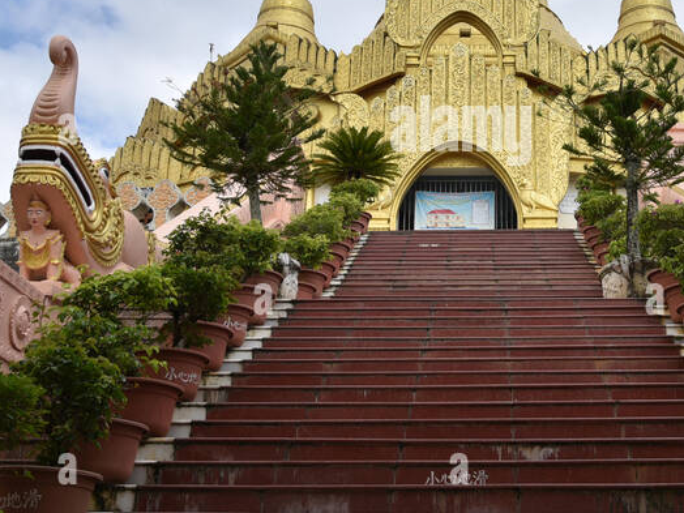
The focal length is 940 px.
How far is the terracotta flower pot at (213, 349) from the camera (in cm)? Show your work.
Edges: (214, 322), (218, 370)
Physical span: about 33.5 cm
Apparent span = sqrt((218 - 214)^2 + (370 - 322)^2) = 48 px
Depth = focal length * physical span / apparent span = 940 * 33.5 / 48 = 656.0 cm
